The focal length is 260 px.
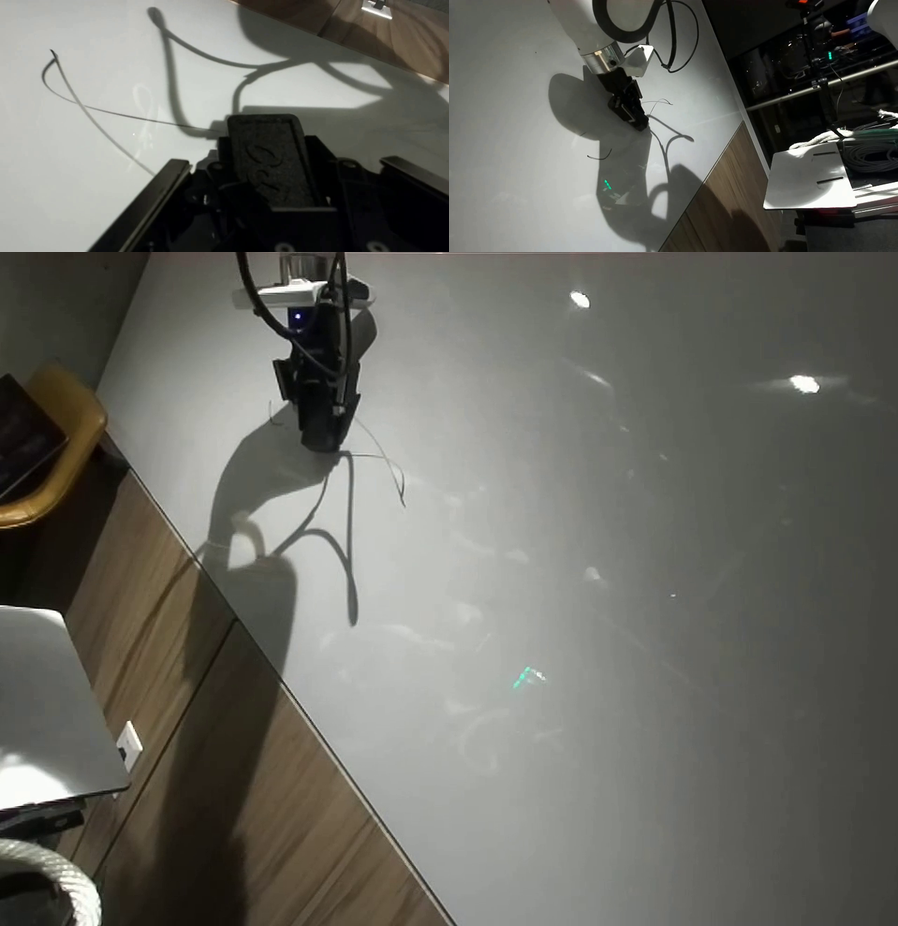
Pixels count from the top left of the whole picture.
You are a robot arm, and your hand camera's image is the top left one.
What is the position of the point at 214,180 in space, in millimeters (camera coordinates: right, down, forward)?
(-4, 24, 113)

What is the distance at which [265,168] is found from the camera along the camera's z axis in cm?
15.1

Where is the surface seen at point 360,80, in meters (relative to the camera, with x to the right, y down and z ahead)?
(0.239, -0.080, 0.451)

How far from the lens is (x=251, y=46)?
479mm

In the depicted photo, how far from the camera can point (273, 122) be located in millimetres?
170

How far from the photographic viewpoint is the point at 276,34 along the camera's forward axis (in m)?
0.493

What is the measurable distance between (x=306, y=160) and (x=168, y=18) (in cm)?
45.5

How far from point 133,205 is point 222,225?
0.122 ft

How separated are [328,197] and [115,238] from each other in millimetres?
104

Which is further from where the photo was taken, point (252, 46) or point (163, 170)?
point (252, 46)

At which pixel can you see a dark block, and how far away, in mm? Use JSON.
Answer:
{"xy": [273, 171], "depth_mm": 150}

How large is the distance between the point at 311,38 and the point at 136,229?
49.0cm

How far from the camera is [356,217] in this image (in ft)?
0.274

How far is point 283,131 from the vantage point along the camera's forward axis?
16.7 centimetres

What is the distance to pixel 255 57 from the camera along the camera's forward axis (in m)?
0.467

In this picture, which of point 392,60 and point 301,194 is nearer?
point 301,194

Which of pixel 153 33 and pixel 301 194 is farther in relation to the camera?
pixel 153 33

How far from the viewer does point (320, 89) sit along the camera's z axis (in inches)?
17.42
